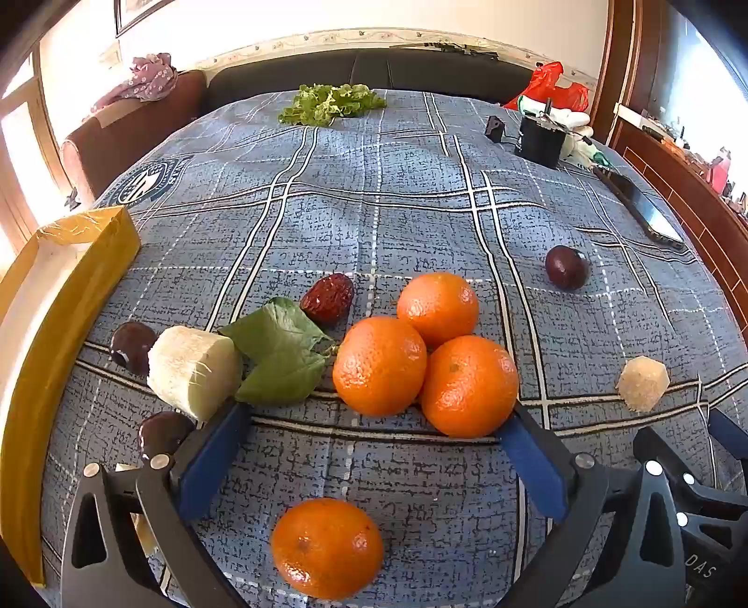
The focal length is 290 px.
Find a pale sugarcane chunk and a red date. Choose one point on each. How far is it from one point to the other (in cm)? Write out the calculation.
Pale sugarcane chunk: pixel (194, 370), depth ≈ 8.6 cm
Red date: pixel (327, 298), depth ≈ 12.7 cm
Difference in the image plane ≈ 5.0 cm
Depth difference = 12.7 - 8.6 = 4.1 cm
Total distance = sqrt(difference in the image plane^2 + depth difference^2) = sqrt(5.0^2 + 4.1^2) = 6.5 cm
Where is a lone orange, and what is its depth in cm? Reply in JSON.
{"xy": [327, 547], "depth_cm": 5.9}
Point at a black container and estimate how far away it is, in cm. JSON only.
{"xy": [539, 137], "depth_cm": 23.4}
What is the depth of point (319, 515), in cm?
6.7
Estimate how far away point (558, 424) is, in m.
0.103
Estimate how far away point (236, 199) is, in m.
0.206
